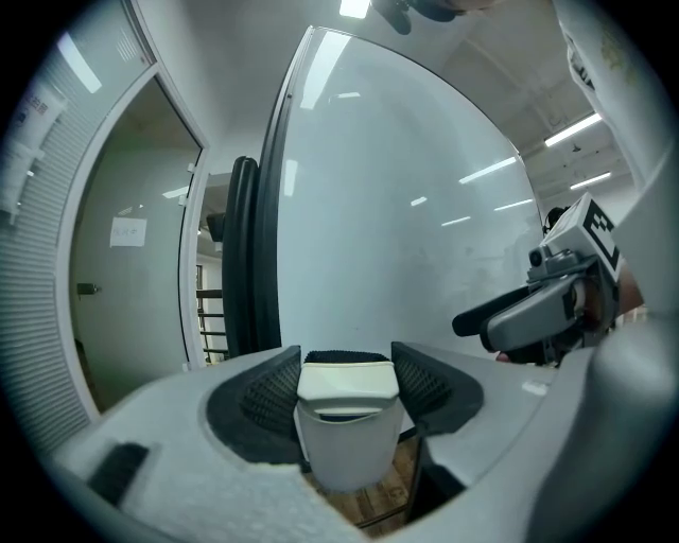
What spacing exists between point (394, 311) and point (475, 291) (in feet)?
0.500

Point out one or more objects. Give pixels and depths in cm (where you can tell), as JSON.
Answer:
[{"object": "whiteboard box", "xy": [349, 451]}, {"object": "eraser", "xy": [347, 383], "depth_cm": 6.5}]

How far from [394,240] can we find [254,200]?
0.429 feet

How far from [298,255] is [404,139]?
208 mm

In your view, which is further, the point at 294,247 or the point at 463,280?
the point at 463,280

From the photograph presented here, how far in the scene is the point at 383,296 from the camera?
146mm

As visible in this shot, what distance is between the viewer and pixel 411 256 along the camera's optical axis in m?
0.159

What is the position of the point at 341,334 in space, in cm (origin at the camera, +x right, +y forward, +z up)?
(-0.1, 13.2, -5.6)

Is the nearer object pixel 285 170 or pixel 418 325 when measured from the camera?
pixel 285 170

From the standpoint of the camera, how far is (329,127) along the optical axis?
141mm

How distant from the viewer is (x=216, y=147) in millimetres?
1205

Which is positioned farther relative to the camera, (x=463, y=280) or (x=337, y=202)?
(x=463, y=280)

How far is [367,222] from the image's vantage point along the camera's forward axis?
14.6cm

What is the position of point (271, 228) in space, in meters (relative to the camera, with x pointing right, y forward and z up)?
(-0.055, 0.117, 0.032)

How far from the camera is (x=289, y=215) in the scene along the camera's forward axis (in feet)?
0.408

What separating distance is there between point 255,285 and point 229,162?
1954mm

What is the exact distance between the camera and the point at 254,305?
4.21 inches

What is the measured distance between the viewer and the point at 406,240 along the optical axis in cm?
15.8
